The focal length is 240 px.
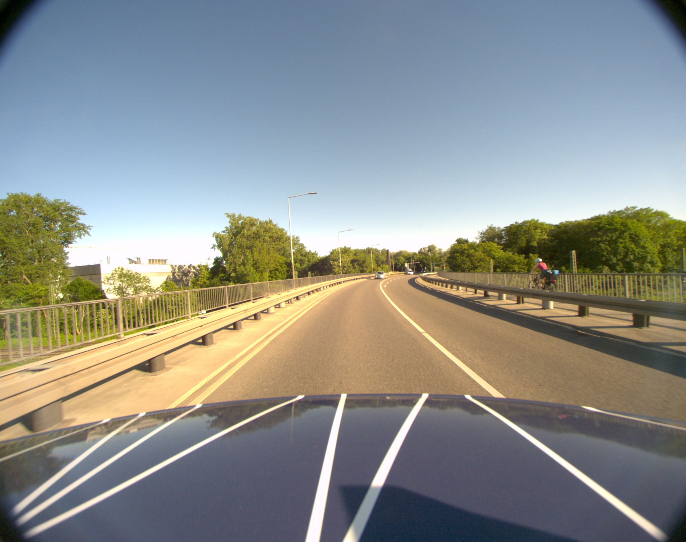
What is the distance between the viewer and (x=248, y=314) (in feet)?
20.2

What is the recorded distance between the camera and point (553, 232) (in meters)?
79.4

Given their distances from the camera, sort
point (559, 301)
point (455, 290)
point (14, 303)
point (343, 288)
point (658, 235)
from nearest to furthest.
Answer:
point (559, 301)
point (455, 290)
point (343, 288)
point (14, 303)
point (658, 235)

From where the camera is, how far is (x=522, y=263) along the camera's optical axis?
6712 centimetres

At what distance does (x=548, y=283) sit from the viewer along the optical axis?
10390mm

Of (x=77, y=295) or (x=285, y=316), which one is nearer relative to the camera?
(x=285, y=316)

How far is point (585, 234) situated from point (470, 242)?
108 feet

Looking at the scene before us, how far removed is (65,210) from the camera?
7035cm

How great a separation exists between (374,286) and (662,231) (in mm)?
98263

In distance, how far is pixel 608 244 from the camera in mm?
65830

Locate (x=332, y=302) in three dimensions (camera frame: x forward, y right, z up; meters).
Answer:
(13.38, -0.67, -1.58)

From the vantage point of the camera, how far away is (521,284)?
44.3ft

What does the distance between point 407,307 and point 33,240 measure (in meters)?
94.2

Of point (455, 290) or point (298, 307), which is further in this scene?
point (455, 290)

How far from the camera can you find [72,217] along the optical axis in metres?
76.1

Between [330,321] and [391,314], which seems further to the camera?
[391,314]

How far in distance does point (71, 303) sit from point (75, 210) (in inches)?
1347

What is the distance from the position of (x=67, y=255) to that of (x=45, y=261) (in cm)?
879

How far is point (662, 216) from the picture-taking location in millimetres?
68412

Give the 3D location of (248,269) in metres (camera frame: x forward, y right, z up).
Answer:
(61.28, -24.44, 1.00)

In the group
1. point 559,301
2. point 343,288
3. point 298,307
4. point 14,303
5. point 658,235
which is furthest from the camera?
point 658,235

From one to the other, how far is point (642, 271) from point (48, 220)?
547ft

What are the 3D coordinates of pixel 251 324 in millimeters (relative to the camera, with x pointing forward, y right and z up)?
(7721, -2991, -1621)
